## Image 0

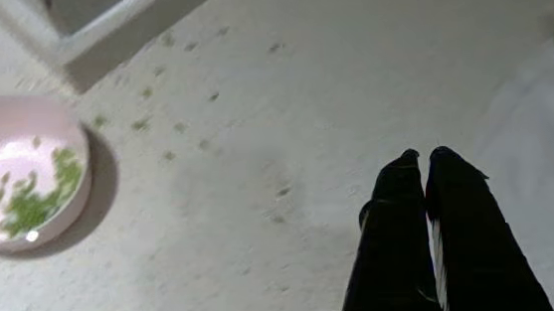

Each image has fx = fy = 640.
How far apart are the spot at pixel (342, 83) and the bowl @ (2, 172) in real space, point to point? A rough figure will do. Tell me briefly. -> It comes to 28 cm.
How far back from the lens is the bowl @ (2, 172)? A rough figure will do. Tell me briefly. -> Depth: 54 cm.
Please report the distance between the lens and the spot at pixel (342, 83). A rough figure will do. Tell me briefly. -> Looks like 56 cm.
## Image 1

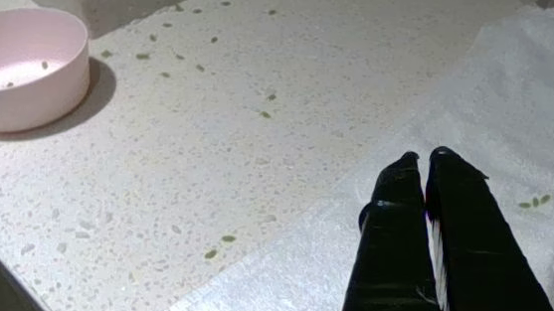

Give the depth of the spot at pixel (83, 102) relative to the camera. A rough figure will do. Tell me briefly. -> The spot at pixel (83, 102) sits about 55 cm away.
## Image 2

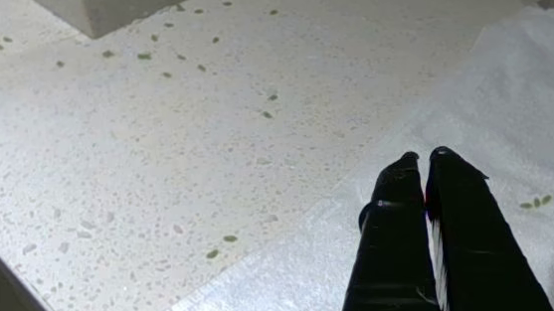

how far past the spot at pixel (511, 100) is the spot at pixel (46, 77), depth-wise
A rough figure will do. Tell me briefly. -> Roughly 8 cm farther from the camera.
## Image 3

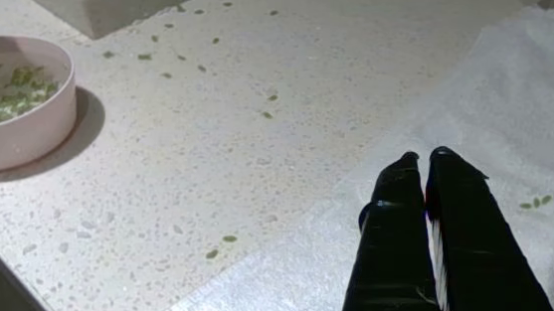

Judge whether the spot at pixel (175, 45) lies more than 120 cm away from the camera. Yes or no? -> no
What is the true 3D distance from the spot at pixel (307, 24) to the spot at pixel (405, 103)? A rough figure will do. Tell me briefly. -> Just about 15 cm.
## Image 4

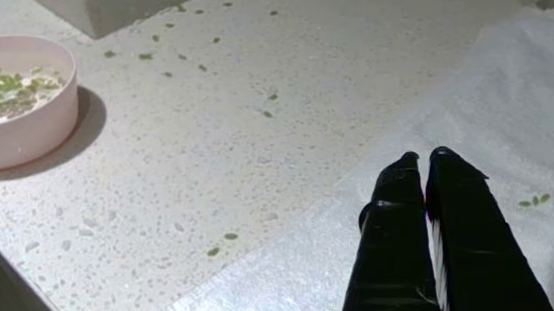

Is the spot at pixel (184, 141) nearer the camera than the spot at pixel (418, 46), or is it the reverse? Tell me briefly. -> The spot at pixel (184, 141) is nearer the lens.
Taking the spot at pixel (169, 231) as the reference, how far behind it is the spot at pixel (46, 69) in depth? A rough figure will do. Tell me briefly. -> 10 cm, approximately.
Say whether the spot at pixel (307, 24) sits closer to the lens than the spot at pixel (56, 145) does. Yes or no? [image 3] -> no
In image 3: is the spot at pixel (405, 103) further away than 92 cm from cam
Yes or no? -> no
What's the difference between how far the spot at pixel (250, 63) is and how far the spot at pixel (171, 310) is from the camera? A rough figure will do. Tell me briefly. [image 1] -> by 20 cm
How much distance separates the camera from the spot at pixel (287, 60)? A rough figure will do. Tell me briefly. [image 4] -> Close to 58 cm.
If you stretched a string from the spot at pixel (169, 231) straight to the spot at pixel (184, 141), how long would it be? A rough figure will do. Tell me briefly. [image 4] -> I get 9 cm.
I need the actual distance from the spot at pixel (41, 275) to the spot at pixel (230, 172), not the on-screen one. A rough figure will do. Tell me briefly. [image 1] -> It comes to 14 cm.
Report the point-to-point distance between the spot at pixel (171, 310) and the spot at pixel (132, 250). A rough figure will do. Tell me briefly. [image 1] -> I get 6 cm.
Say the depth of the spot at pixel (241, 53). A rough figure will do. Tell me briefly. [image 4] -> The depth is 60 cm.
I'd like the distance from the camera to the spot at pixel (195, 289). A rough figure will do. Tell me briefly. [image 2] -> The camera is 39 cm from the spot at pixel (195, 289).
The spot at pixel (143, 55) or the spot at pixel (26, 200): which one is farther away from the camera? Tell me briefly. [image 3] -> The spot at pixel (143, 55).
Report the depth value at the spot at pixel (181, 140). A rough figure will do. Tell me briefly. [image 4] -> It's 51 cm away.
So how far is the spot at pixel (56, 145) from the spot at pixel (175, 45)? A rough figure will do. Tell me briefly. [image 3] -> Just about 16 cm.
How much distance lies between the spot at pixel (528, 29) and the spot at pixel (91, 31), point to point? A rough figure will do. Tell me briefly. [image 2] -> 39 cm or so.
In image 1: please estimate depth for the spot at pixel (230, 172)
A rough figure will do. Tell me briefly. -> Maybe 47 cm.
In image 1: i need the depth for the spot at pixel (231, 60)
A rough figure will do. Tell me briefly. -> Somewhere near 59 cm.
